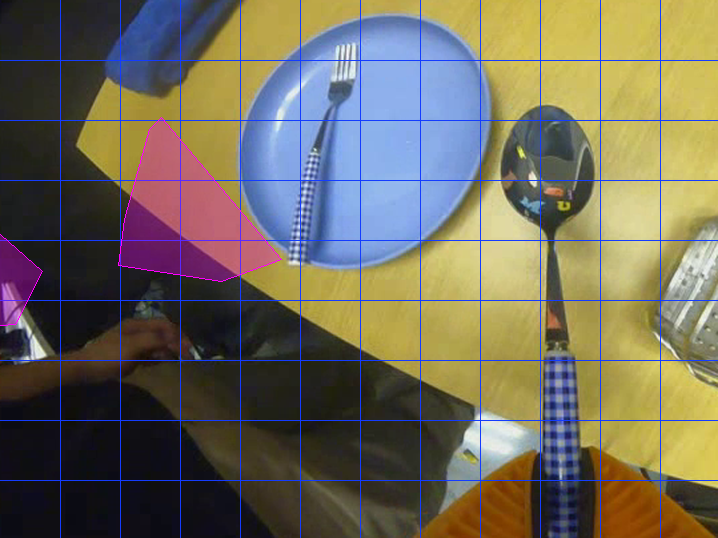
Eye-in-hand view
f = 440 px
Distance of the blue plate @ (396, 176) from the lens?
31.0 centimeters.
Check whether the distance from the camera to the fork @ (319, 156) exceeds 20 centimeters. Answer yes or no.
Yes
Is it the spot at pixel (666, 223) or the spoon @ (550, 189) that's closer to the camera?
That would be the spoon @ (550, 189).
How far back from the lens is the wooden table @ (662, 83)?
Depth: 22.4 centimeters.
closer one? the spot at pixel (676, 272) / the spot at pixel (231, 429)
It looks like the spot at pixel (676, 272) is nearer.
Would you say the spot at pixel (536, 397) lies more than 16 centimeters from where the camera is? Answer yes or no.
Yes
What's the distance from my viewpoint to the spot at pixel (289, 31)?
37.0 centimeters from the camera.
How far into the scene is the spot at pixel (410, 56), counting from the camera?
30.1 centimeters, roughly.
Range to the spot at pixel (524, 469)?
About 11.3 centimeters from the camera.
